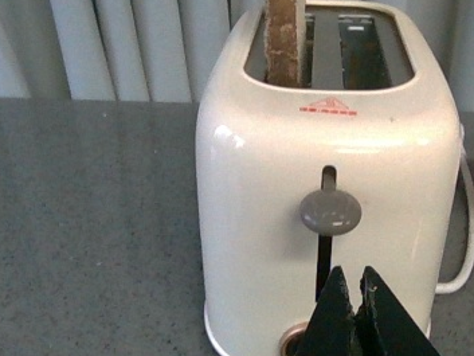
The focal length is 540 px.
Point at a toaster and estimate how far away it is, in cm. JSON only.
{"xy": [325, 173], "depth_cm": 21.8}
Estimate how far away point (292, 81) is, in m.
0.290
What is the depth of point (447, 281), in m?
0.374
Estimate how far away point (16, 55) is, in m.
0.608
